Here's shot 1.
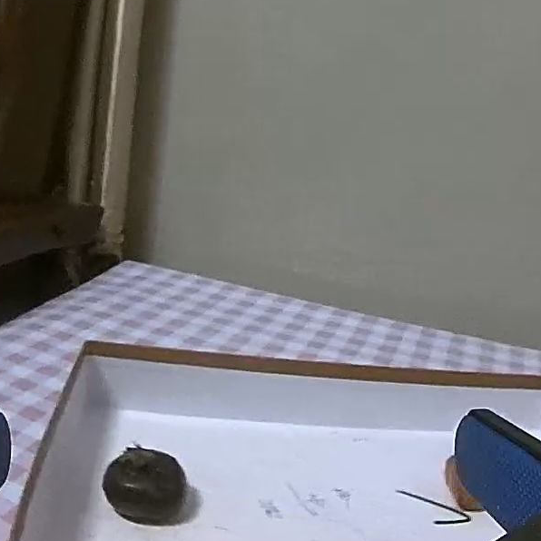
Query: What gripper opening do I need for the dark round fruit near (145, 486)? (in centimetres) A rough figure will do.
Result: Approx. 4 centimeters
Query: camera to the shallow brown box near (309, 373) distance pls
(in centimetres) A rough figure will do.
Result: Approx. 43 centimeters
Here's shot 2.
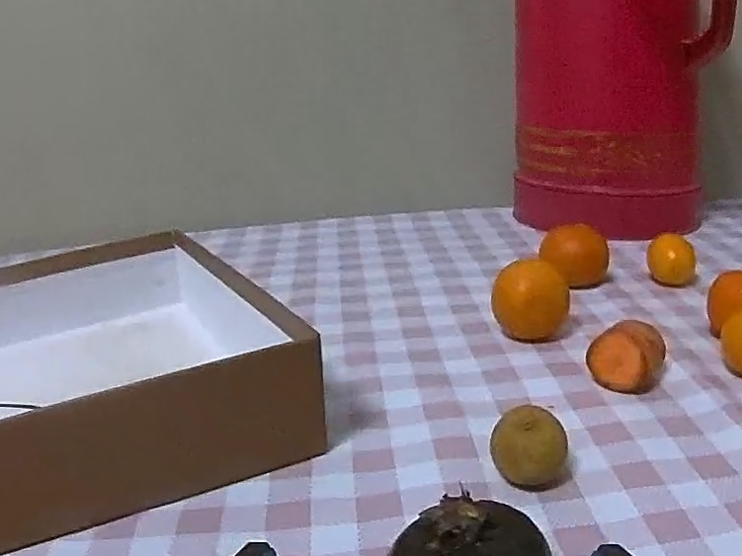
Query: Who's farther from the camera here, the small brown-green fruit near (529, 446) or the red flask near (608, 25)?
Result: The red flask
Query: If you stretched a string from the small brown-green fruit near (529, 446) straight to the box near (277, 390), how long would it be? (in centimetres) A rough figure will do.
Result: Approx. 9 centimeters
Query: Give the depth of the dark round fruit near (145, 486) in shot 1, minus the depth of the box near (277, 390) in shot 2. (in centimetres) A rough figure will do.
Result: 6 centimeters
